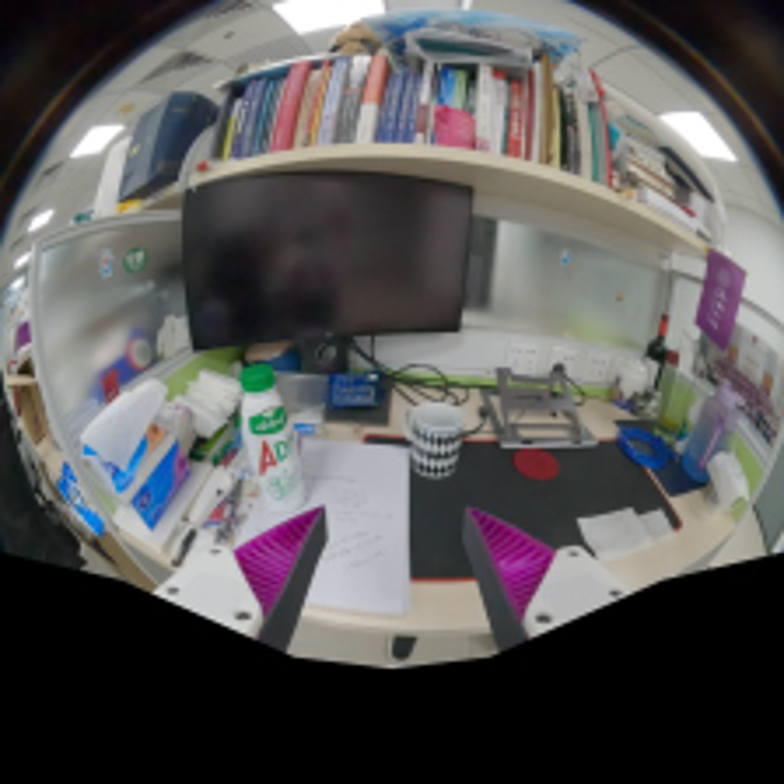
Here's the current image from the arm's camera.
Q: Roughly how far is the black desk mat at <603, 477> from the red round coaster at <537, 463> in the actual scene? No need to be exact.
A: 0.14 m.
